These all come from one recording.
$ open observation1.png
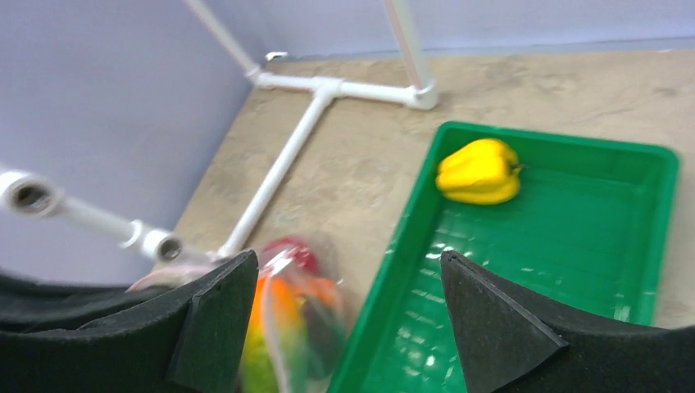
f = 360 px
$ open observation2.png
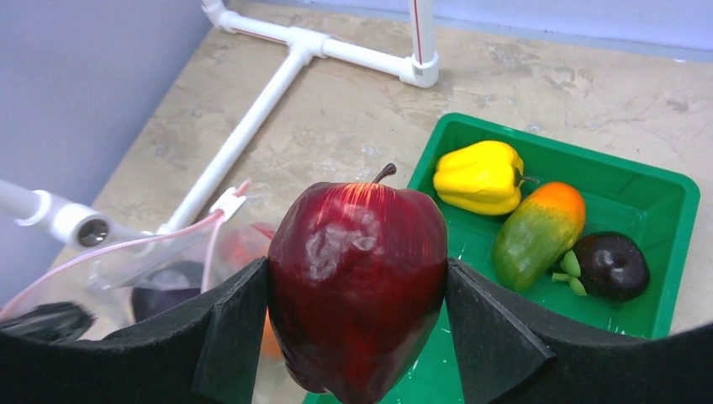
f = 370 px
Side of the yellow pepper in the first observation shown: right.
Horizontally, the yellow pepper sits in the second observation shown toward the right.
